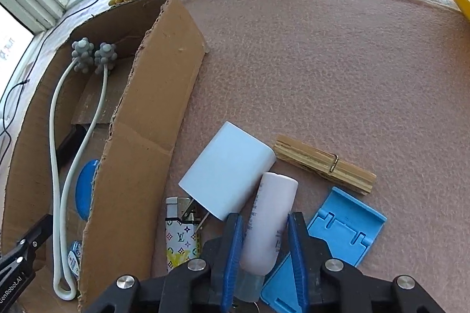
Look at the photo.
the white box depth from viewpoint	12.2cm.
the blue plastic stand depth from viewpoint	12.0cm.
the wooden clothespin depth from viewpoint	12.4cm.
the pale pink tube depth from viewpoint	11.2cm.
the patterned lighter depth from viewpoint	13.0cm.
true width of the wooden clothespin	1.4cm.
